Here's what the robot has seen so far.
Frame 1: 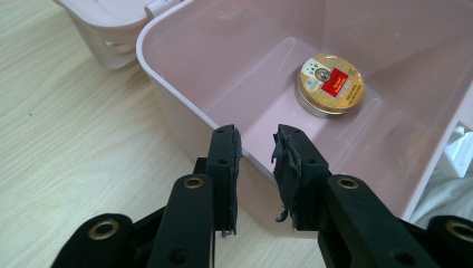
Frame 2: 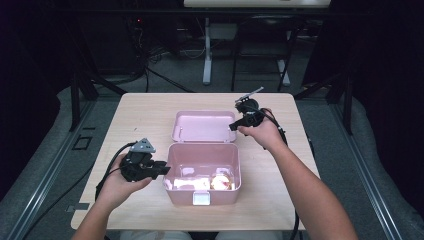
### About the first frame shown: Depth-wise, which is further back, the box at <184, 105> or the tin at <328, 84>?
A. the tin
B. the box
A.

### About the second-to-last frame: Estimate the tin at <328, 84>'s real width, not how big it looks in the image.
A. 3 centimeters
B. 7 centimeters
B.

